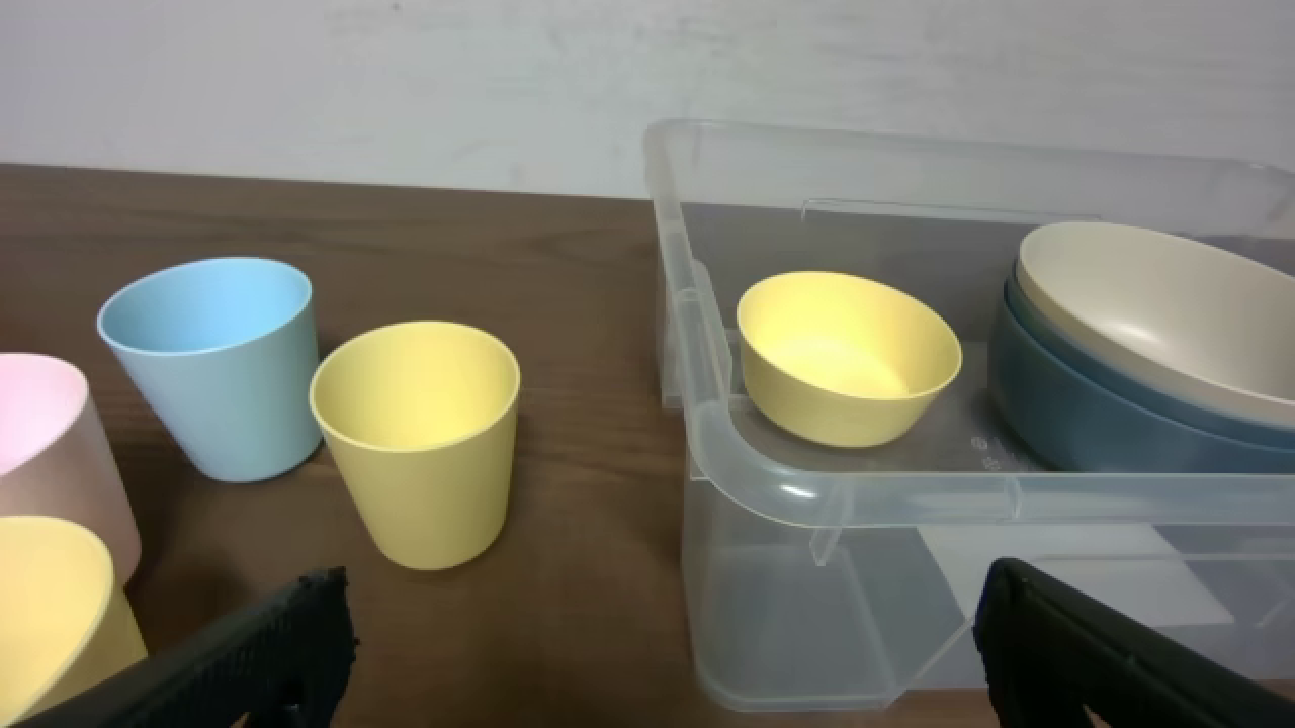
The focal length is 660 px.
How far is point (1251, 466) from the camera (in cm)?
27.6
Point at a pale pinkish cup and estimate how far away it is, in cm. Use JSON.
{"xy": [61, 478], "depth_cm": 21.2}
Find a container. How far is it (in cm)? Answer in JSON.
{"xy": [784, 494], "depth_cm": 15.5}
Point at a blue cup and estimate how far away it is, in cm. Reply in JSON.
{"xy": [209, 324], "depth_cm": 31.0}
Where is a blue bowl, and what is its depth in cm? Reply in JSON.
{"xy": [1085, 427], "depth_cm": 30.9}
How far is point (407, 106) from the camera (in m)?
0.56
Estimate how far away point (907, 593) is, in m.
0.19
